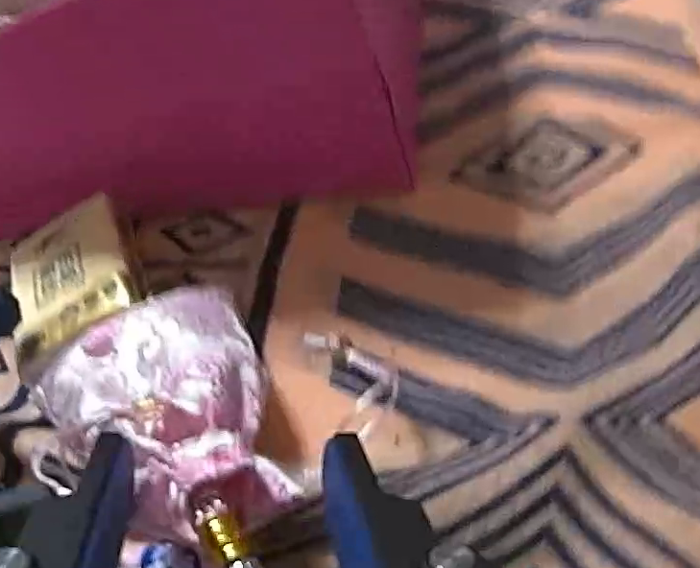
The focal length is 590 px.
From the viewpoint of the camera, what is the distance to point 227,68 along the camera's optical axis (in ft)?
0.57

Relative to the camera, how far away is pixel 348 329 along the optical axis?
18.2 centimetres

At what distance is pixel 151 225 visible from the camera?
0.24m

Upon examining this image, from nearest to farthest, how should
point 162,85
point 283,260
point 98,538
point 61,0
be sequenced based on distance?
point 98,538, point 61,0, point 162,85, point 283,260

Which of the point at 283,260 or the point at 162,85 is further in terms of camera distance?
the point at 283,260

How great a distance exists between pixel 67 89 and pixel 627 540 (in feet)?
0.72

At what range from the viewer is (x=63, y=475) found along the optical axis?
0.16 meters

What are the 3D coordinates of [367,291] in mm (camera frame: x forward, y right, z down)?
(188, 6, 2)

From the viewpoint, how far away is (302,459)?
0.16m

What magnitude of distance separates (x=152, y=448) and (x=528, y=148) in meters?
0.16

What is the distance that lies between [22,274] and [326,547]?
0.16 m

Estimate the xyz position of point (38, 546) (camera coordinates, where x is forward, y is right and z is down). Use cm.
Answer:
(7.4, -4.5, 4.0)

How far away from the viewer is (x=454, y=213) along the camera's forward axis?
197 mm

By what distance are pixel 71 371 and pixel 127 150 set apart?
9.7 cm

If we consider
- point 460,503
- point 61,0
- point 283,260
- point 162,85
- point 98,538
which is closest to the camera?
point 98,538

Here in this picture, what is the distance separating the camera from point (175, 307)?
16.1cm

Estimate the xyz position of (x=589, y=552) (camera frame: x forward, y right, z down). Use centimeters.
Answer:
(12.1, 5.9, 6.1)

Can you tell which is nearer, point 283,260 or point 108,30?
point 108,30

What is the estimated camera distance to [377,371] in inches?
6.69

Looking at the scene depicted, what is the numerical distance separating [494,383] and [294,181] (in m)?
0.10

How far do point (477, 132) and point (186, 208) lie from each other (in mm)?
120

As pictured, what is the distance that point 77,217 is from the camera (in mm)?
219

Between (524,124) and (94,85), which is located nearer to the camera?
(94,85)
